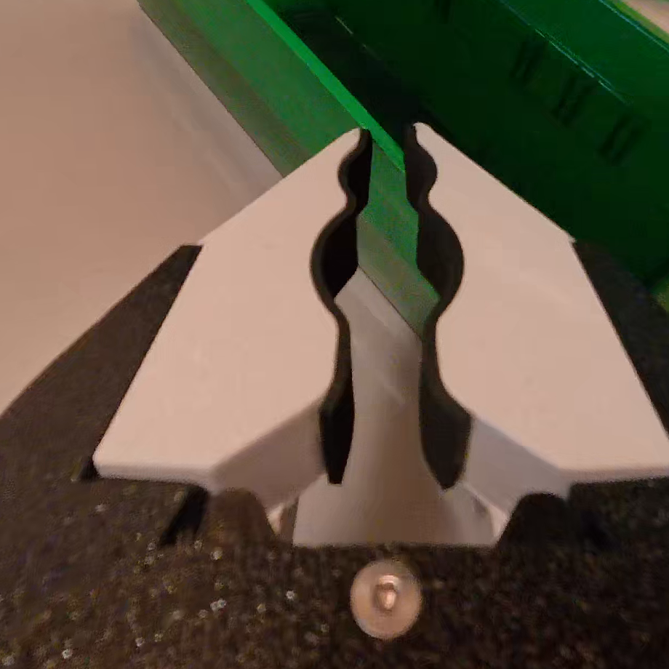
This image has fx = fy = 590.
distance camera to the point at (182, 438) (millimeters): 74
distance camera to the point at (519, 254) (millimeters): 92
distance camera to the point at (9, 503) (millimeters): 70
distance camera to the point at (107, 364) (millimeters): 82
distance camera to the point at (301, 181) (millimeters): 109
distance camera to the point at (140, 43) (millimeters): 275
